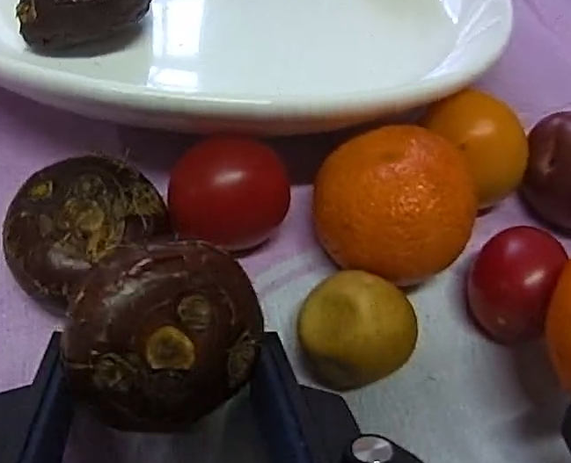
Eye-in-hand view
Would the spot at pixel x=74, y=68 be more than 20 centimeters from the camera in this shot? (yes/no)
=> No.
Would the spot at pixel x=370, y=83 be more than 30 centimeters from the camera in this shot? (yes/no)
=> No.
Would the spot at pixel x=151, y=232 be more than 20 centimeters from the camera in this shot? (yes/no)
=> No.
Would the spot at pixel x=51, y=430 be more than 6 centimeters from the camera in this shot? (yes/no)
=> Yes.
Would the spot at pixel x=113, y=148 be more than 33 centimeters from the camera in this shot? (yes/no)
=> No.
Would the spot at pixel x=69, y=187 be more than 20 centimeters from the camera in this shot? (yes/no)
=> No.
